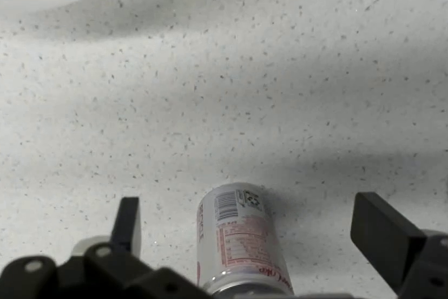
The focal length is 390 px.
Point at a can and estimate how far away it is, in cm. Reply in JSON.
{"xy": [239, 240], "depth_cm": 24.0}
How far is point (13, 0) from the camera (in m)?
0.170
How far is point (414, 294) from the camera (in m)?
0.084
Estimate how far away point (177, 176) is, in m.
0.303
